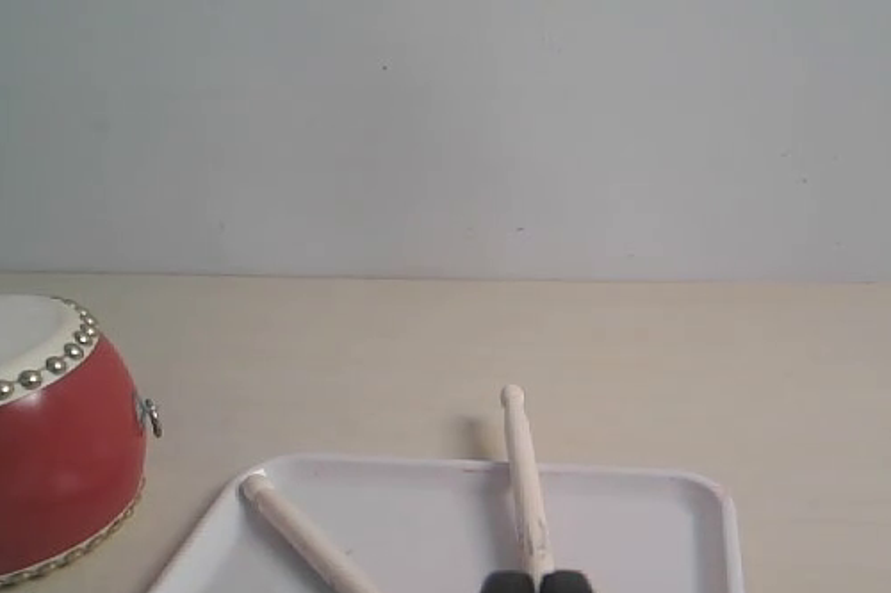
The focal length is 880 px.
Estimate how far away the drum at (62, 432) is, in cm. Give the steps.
Actual size ≈ 12.0 cm
Endpoints: (62, 300), (62, 565)
Size in the image = 565 − 300 = 265 px
Distance from the camera = focal length × actual size / size in the image = 880 × 12.0 / 265 = 39.8 cm
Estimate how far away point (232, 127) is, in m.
0.64
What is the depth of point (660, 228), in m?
0.65
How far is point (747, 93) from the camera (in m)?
0.59
